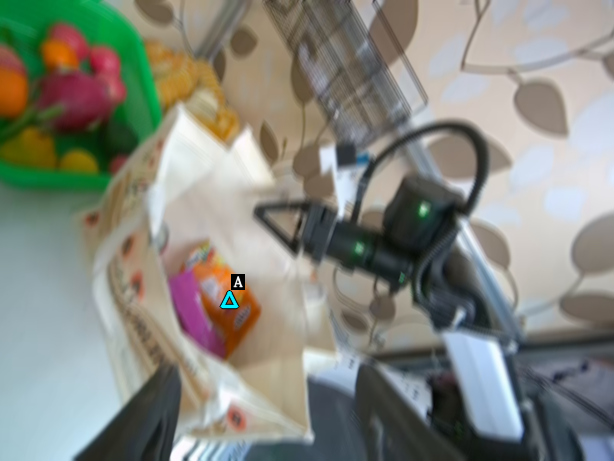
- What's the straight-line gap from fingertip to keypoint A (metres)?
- 0.299 meters
